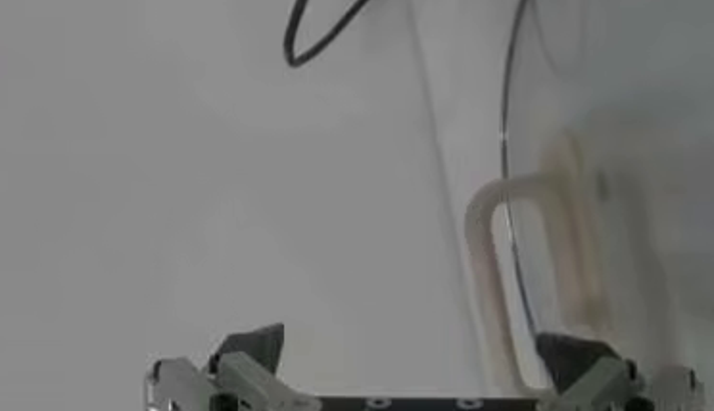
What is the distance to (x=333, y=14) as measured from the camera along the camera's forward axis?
532 millimetres

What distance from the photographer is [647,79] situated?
8.23 inches

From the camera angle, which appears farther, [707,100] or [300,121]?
[300,121]

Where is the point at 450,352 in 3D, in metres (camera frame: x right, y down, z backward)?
(0.077, 0.120, -0.520)

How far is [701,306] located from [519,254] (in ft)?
0.528

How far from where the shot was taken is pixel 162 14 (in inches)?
20.51

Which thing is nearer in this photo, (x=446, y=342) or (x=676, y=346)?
(x=676, y=346)

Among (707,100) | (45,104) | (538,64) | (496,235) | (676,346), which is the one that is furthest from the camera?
(45,104)

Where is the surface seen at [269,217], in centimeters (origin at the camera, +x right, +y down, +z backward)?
(-7.0, 1.0, -51.9)

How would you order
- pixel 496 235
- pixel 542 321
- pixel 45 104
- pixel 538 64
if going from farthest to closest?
pixel 45 104, pixel 496 235, pixel 542 321, pixel 538 64

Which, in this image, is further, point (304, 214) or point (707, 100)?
point (304, 214)

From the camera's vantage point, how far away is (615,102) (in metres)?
0.233

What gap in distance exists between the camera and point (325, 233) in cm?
52.1

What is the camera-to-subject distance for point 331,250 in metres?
0.520

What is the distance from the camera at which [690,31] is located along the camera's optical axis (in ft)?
0.603

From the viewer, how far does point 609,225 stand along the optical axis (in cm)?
25.6

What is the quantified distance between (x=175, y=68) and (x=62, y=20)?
0.320ft

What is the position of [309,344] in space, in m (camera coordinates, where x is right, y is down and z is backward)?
(-0.037, 0.112, -0.516)

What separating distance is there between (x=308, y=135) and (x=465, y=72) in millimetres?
159

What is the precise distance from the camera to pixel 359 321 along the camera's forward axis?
1.702ft

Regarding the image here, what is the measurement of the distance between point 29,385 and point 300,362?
0.686 ft

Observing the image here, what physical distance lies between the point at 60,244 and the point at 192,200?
108 mm

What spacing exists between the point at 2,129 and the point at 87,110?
6.6 centimetres
